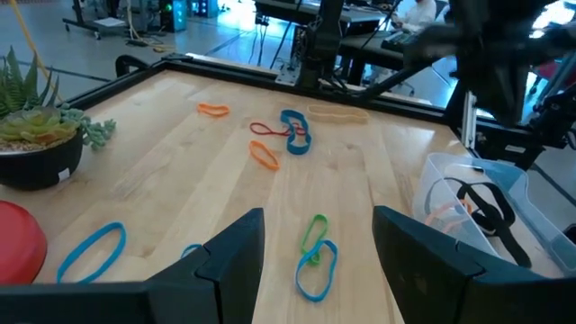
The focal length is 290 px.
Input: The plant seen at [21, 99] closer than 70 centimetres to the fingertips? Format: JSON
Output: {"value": true}
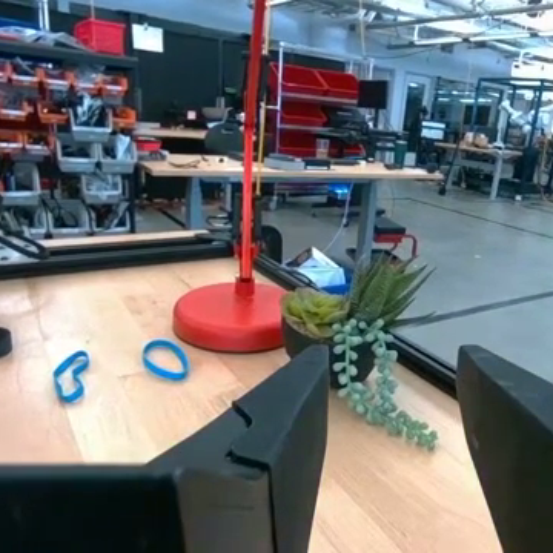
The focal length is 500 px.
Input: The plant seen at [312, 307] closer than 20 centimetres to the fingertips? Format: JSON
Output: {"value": false}
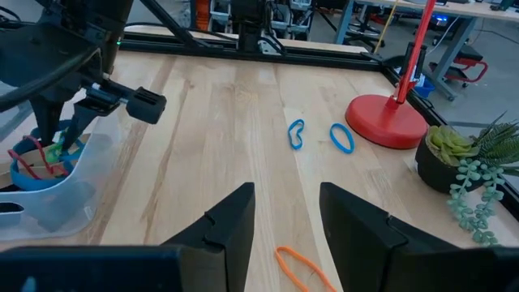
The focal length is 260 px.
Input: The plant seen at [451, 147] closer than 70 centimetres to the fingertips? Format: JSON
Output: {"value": true}
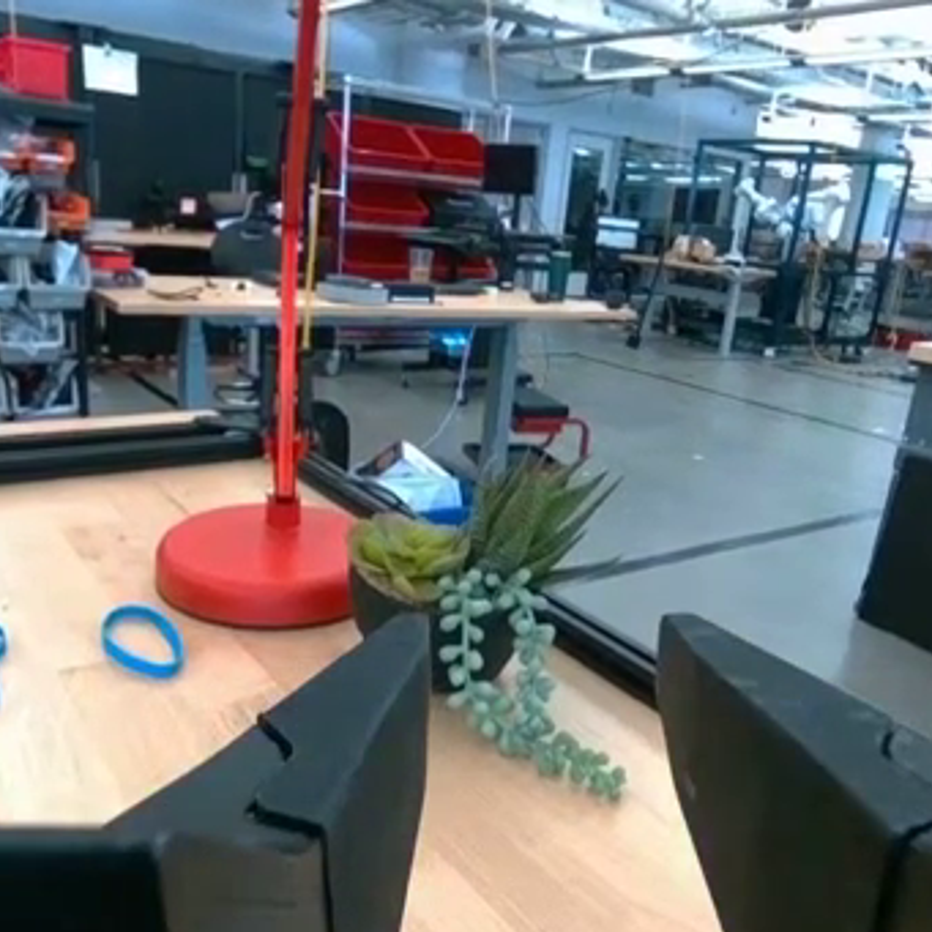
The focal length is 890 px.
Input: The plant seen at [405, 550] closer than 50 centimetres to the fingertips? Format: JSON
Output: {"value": true}
